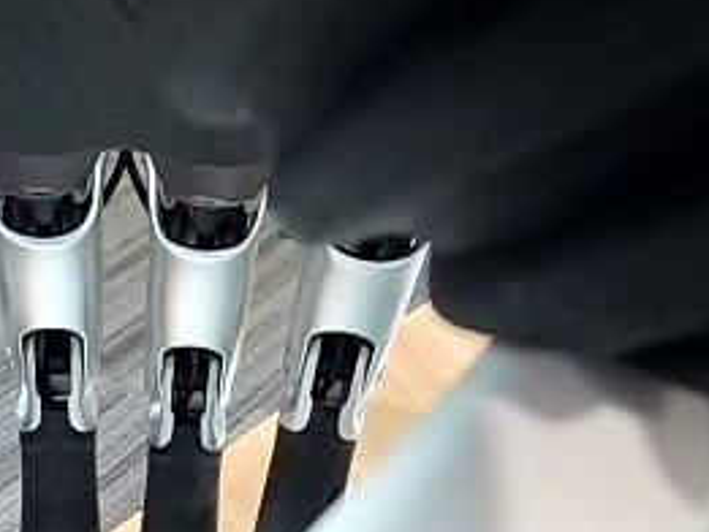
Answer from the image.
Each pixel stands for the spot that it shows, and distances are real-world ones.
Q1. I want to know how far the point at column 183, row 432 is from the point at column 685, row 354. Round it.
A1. 8 centimetres

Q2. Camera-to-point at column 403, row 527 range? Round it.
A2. 7 centimetres

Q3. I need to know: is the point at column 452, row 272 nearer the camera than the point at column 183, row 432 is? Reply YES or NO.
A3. YES

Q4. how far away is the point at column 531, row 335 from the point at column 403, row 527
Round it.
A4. 2 centimetres

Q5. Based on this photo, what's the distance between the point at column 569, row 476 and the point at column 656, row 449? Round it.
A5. 1 centimetre

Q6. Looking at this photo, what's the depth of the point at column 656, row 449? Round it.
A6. 8 centimetres

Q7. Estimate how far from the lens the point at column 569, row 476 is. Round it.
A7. 7 centimetres

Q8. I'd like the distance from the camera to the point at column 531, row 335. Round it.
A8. 7 centimetres

